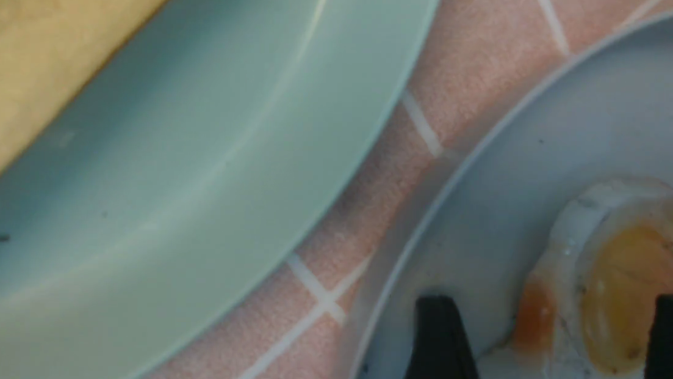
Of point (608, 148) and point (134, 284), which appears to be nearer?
point (134, 284)

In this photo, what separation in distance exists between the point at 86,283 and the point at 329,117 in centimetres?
5.0

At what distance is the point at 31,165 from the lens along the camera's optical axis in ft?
0.29

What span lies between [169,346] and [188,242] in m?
0.02

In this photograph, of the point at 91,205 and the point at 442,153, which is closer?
the point at 91,205

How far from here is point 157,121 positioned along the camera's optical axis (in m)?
0.10

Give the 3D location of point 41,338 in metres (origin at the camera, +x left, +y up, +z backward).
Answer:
(0.047, -0.024, -0.088)

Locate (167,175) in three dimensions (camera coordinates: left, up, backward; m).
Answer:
(0.029, 0.002, -0.096)

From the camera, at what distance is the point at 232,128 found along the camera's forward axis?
9.9cm

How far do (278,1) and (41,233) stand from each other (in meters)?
0.06

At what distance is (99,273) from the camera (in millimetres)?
92

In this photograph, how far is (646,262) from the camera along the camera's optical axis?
0.14 metres

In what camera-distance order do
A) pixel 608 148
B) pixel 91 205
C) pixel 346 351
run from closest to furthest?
pixel 91 205, pixel 346 351, pixel 608 148

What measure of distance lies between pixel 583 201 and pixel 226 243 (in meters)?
0.09

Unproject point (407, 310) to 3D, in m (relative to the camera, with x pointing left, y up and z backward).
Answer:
(-0.016, -0.027, -0.124)

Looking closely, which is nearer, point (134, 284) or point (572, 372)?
point (134, 284)

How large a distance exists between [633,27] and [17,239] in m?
0.14

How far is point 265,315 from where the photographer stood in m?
0.12

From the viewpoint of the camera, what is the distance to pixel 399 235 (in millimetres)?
119

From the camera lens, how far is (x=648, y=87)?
14.4 cm

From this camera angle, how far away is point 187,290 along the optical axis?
0.306 ft

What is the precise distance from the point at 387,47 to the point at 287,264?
0.161 feet

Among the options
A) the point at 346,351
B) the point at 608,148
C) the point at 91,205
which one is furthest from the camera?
the point at 608,148
